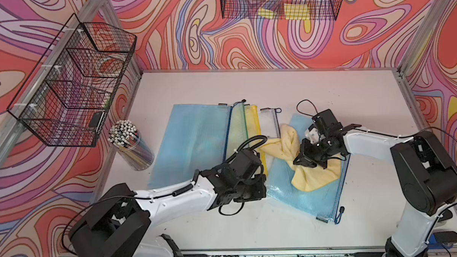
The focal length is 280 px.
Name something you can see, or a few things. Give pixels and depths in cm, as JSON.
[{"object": "blue document bag", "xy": [193, 139], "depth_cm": 101.3}, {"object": "clear pencil holder cup", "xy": [124, 136], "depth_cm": 80.9}, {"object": "yellow sponge in basket", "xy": [298, 9], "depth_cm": 93.0}, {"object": "yellow document bag", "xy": [252, 121], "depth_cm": 105.2}, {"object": "green zip document bag", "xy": [237, 133], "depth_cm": 101.2}]
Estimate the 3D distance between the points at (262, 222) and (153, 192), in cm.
44.9
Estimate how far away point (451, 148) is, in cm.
97.5
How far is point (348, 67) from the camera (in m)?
1.265
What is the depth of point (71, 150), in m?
0.836
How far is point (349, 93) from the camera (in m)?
1.158
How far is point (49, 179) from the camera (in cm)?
75.2
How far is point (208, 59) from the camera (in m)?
1.223
